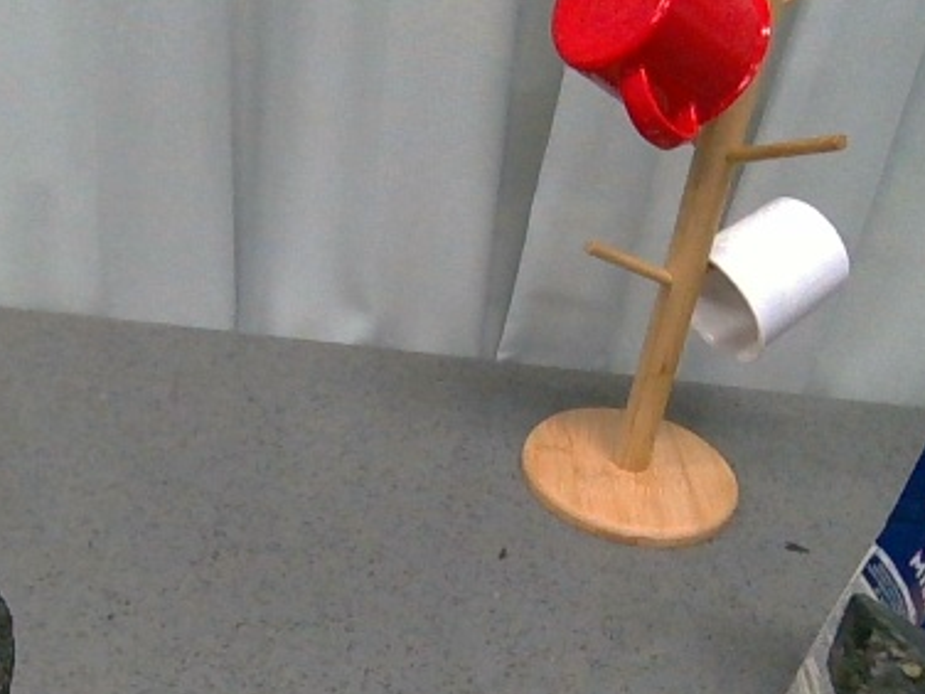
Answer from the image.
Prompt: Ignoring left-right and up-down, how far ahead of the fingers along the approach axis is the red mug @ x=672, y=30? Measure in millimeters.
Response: around 357 millimeters

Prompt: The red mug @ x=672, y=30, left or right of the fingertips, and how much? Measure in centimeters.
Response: right 13.5 centimeters

